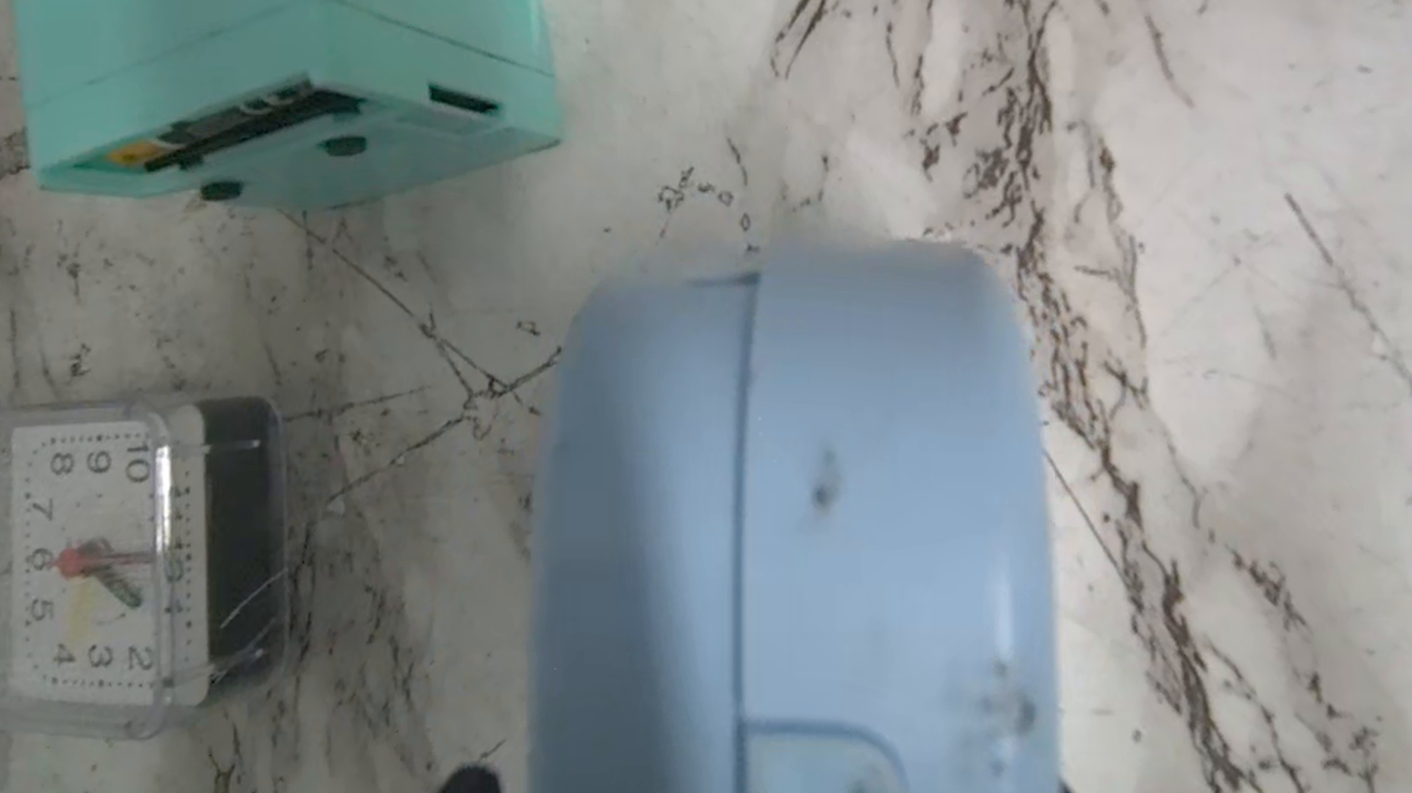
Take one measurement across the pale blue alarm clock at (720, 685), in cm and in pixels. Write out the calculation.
Actual span ≈ 3.7 cm
Opposite edges: (531, 685), (1057, 685)
Span in pixels = 1057 - 531 = 526 px
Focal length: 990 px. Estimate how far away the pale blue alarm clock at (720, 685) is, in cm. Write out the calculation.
Depth = focal length × actual span / span in pixels = 990 × 3.7 / 526 = 7.0 cm
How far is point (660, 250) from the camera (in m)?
0.164
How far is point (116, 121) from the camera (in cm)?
12.8
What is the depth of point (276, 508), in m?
0.190
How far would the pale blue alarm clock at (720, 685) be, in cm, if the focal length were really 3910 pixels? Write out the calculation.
Depth = focal length × actual span / span in pixels = 3910 × 3.7 / 526 = 27.5 cm
